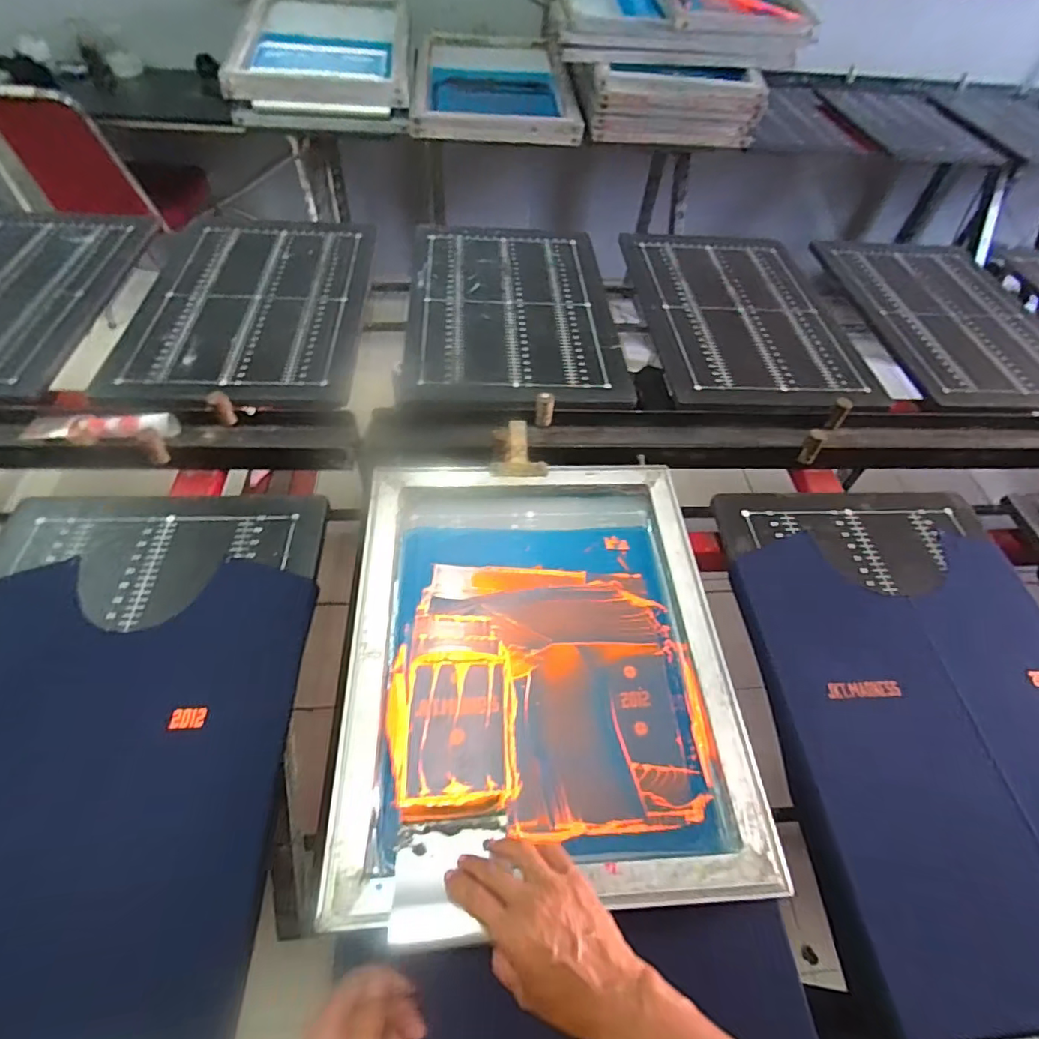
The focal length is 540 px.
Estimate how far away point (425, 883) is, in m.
0.455
